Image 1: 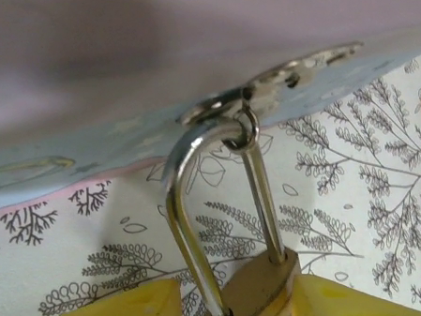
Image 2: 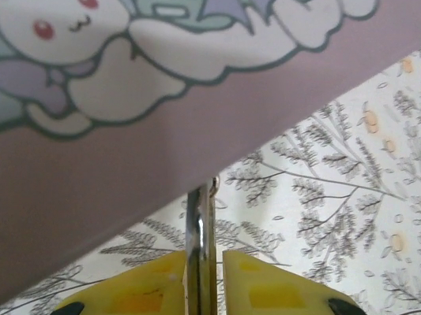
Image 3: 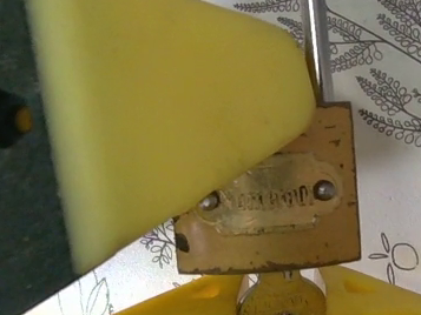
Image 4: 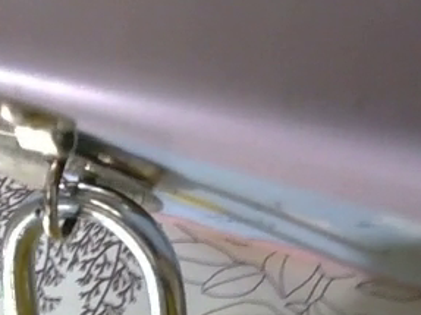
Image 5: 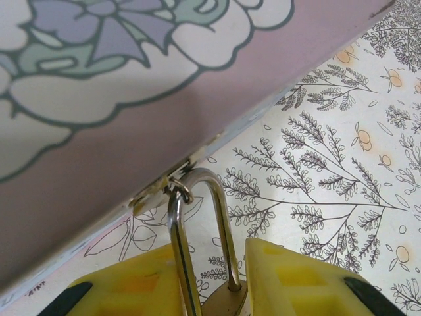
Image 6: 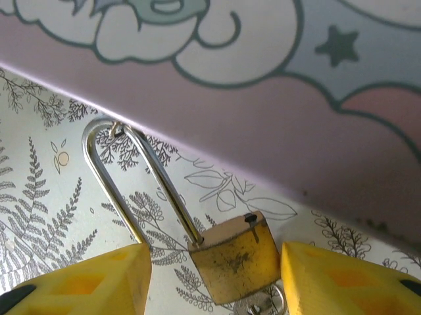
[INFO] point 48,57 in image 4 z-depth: 4.9 centimeters
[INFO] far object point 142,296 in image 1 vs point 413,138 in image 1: Point 413,138 in image 1
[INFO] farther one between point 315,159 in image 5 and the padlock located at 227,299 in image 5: Point 315,159 in image 5
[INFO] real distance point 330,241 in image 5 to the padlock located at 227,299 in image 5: 6.1 centimeters
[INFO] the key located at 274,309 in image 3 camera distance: 7.7 centimeters
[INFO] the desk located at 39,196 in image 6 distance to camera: 13.9 centimeters
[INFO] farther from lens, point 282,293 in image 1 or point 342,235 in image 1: Point 342,235 in image 1
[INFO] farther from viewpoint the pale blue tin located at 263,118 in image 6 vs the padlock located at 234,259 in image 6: The padlock
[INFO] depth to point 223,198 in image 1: 11.7 centimeters
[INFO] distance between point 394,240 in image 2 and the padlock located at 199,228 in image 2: 13.5 centimeters
